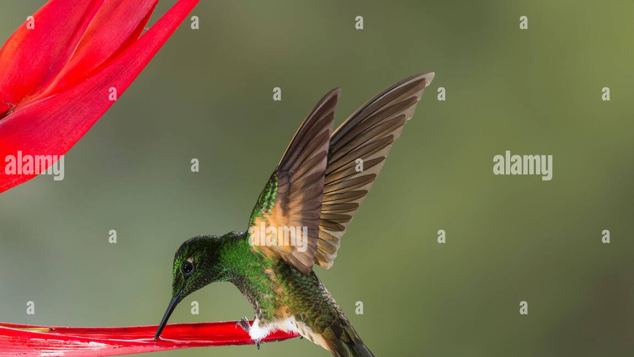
Give the depth of the green hummingbird @ (306, 230) relative to the camera. Use m.
Approximately 0.377 meters.
